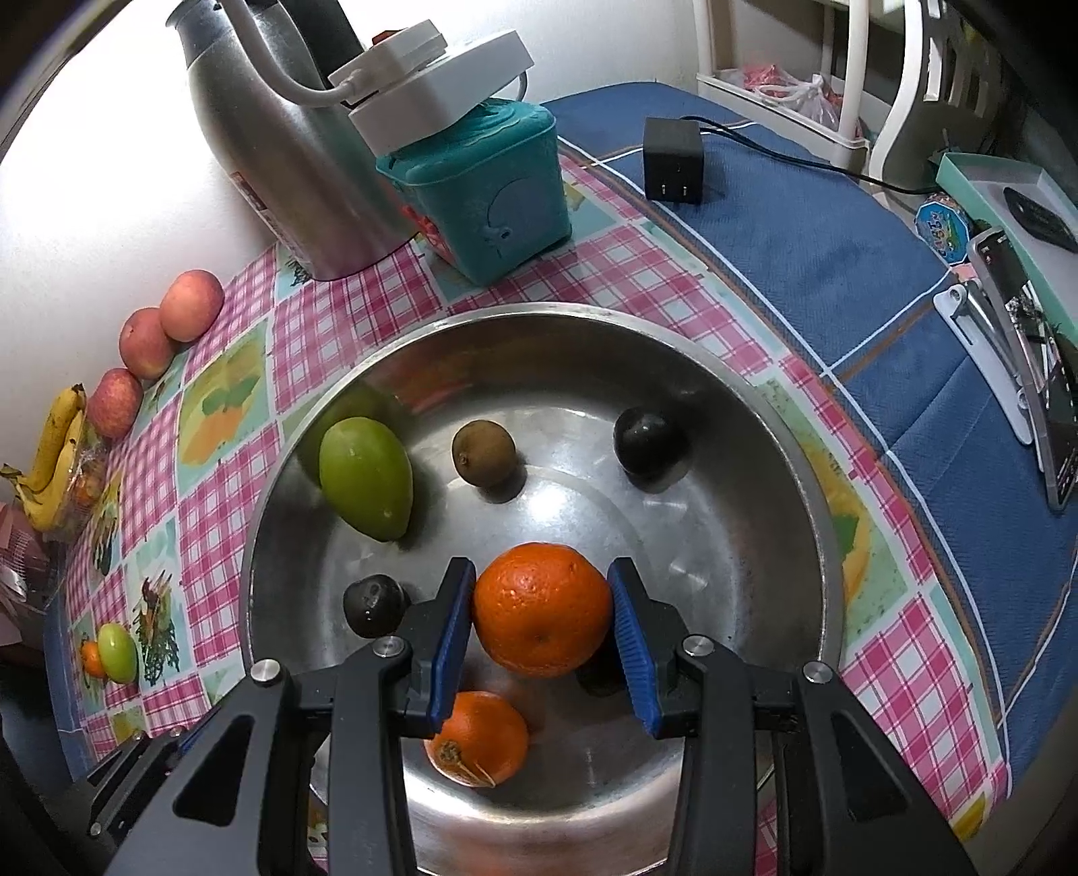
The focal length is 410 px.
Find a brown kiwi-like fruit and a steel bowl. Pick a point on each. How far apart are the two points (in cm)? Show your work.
Brown kiwi-like fruit: at (484, 451), depth ≈ 15.4 cm
Steel bowl: at (732, 540), depth ≈ 13.9 cm
Difference in the image plane ≈ 9.7 cm
Depth difference = 15.4 − 13.9 = 1.5 cm
Straight-line distance = √(difference in the image plane² + depth difference²) = √(9.7² + 1.5²) = 9.8 cm
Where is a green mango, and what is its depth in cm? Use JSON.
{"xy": [364, 470], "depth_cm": 15.1}
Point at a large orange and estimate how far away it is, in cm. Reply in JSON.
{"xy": [540, 604], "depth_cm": 9.8}
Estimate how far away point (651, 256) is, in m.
0.201
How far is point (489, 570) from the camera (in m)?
0.109
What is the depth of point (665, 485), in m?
0.155
